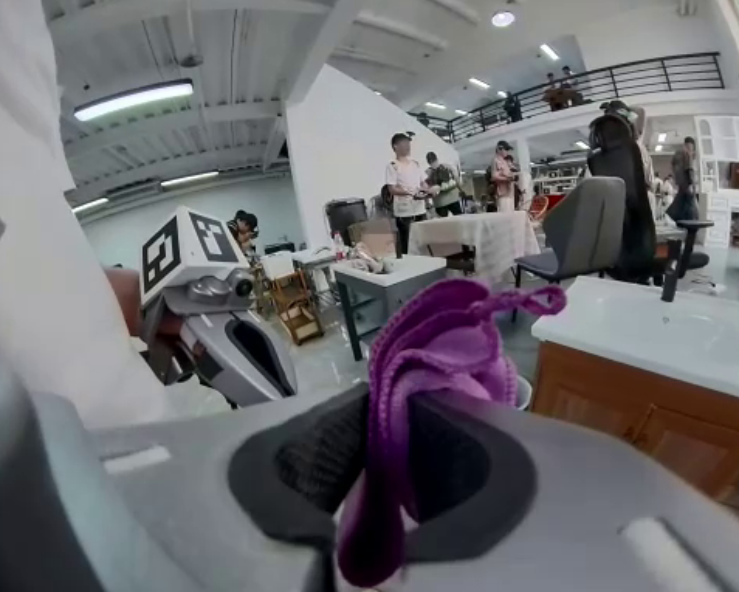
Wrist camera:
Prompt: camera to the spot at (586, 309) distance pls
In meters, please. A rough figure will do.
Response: around 0.51 meters

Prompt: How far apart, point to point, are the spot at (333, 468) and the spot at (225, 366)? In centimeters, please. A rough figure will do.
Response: around 12 centimeters

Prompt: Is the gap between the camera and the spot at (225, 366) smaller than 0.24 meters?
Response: yes

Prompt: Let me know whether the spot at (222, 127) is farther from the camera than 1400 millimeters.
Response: yes

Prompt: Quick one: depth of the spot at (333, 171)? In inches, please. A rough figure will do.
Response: around 115 inches

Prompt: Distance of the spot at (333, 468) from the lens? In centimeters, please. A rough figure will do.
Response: around 8 centimeters

